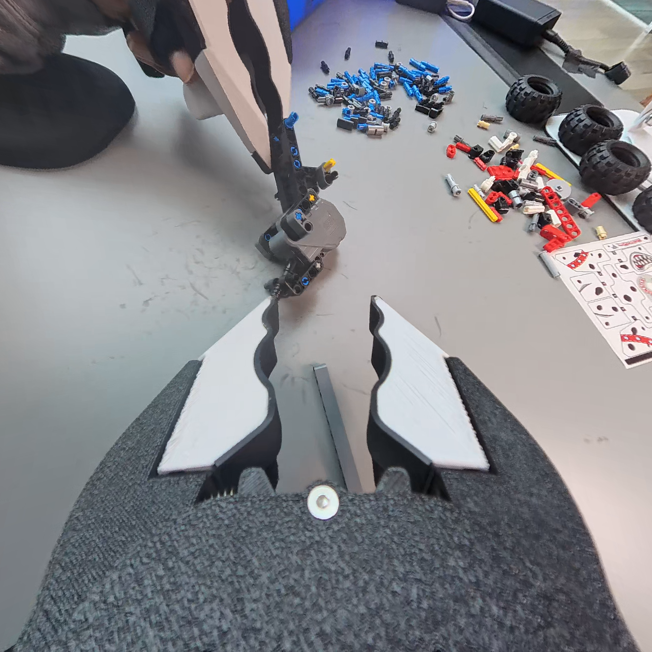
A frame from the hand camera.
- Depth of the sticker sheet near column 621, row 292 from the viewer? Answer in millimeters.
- around 228mm
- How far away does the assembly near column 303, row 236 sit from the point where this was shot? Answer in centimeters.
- around 16.2cm
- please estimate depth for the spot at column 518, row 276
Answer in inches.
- around 8.8in
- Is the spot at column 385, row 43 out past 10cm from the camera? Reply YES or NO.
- YES
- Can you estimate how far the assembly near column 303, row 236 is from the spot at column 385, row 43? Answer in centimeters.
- around 36.8cm
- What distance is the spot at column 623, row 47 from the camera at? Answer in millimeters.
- around 2183mm
